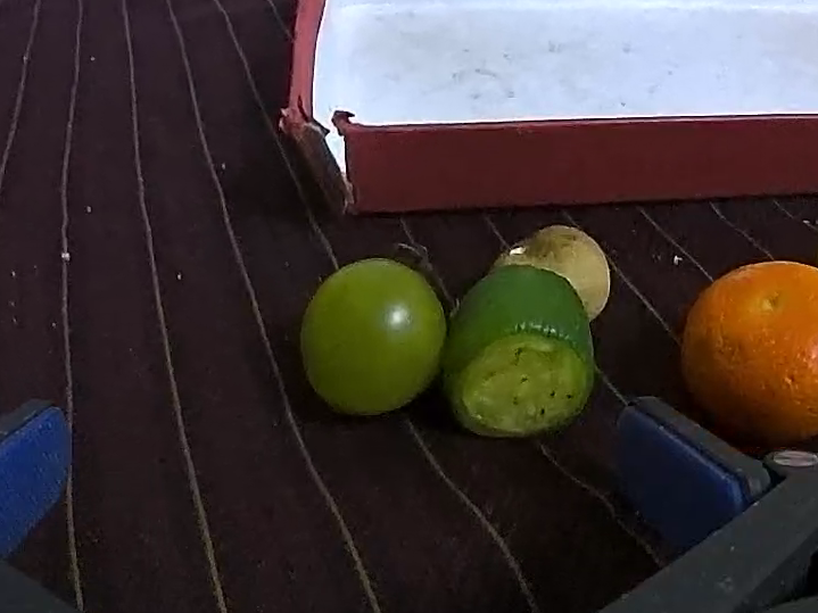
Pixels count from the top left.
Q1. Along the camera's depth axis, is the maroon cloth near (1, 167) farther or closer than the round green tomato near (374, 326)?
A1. Farther

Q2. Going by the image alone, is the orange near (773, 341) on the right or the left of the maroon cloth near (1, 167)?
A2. Right

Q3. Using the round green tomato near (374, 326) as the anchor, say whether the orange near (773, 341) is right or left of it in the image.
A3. Right

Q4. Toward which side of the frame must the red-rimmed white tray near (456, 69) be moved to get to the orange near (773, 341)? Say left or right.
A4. Right

